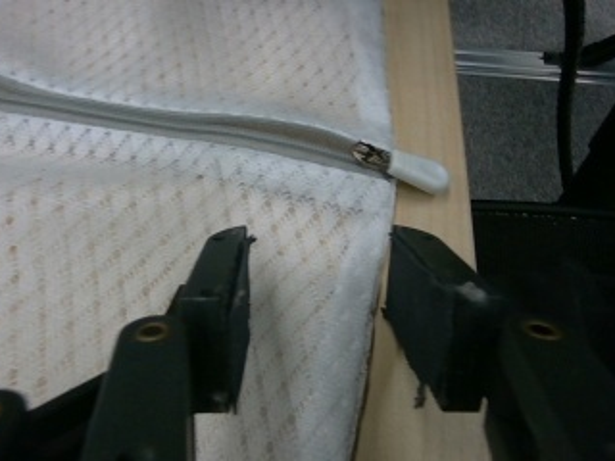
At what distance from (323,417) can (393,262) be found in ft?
0.138

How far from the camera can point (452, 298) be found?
0.226 feet

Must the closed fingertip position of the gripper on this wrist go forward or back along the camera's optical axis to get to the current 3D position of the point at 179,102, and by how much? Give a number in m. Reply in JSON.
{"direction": "forward", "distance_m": 0.027}

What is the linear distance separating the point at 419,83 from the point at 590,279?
0.141 m

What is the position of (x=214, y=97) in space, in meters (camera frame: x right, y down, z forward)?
(-0.032, -0.046, 0.143)

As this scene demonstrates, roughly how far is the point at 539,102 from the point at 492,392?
109.9cm

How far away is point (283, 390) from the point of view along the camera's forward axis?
0.340ft

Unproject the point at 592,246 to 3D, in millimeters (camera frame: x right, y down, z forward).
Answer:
(182, 10, 274)

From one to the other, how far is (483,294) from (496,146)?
961 millimetres

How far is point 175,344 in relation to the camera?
6.2 cm

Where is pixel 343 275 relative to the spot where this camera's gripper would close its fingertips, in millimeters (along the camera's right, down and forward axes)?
(6, 5, 1)

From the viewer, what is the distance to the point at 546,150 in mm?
930

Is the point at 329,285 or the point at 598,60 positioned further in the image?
the point at 598,60

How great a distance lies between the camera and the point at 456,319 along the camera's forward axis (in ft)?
0.226

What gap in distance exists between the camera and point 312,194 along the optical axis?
12.6 centimetres

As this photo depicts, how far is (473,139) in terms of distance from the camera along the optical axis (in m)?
0.936

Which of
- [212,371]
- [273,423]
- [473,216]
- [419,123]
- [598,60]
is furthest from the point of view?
[598,60]

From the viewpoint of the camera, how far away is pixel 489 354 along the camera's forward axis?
7.0cm

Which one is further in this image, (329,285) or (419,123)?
(419,123)

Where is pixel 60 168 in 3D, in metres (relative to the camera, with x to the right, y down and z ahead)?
(-0.079, -0.020, 0.129)

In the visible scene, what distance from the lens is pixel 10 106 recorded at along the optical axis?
0.138 metres

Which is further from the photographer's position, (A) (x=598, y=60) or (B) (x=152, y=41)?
(A) (x=598, y=60)

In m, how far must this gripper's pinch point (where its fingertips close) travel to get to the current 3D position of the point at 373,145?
0.045

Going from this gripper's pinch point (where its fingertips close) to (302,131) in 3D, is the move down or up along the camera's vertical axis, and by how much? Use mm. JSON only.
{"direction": "up", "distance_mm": 40}

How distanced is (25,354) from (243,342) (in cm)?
6.5

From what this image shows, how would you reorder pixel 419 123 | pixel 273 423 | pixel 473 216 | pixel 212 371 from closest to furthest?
pixel 212 371, pixel 273 423, pixel 419 123, pixel 473 216

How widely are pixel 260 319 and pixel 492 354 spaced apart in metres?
0.060
